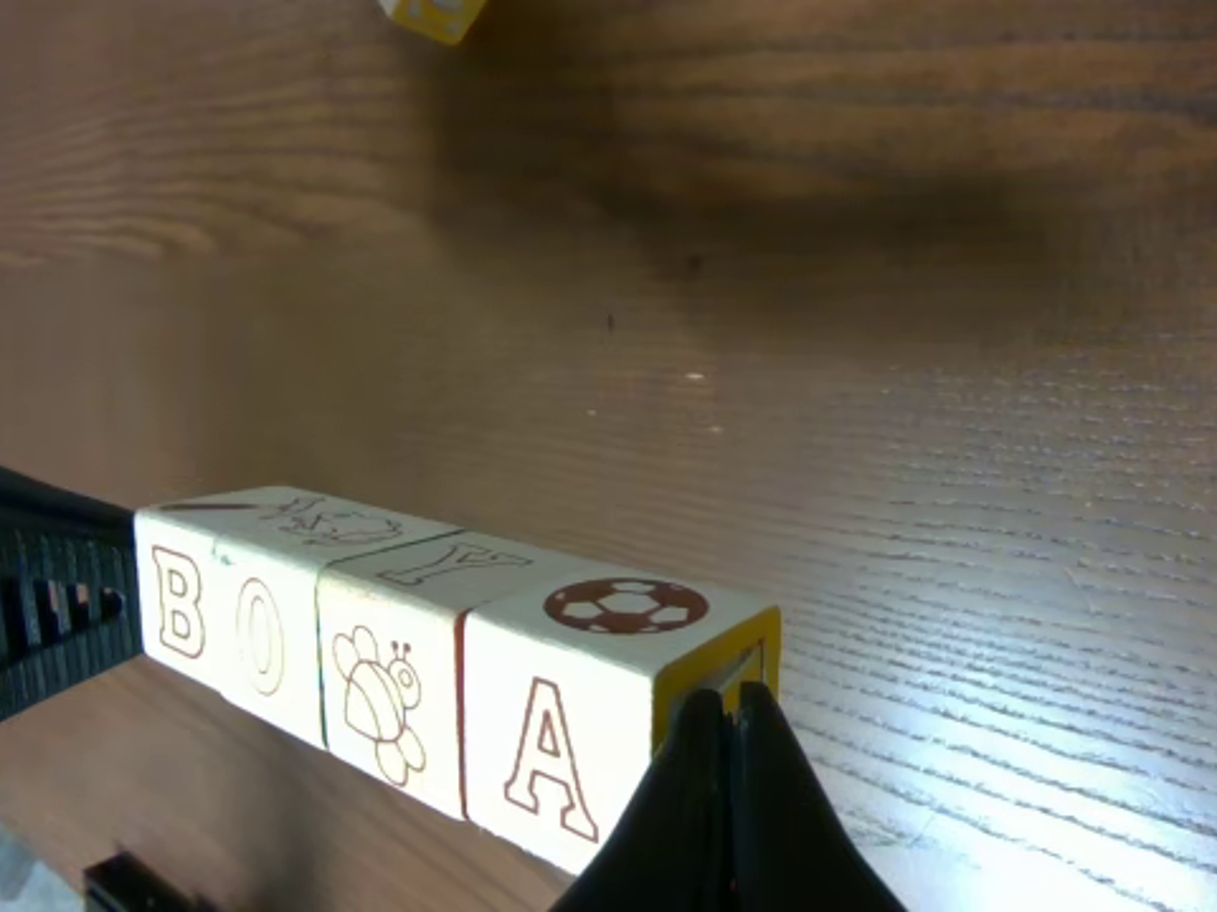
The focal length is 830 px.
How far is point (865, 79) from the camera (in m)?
0.215
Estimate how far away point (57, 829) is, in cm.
60.5
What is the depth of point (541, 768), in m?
0.102
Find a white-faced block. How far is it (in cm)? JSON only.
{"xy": [592, 649], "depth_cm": 9.9}
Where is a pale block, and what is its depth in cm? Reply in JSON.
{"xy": [237, 548], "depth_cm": 13.5}
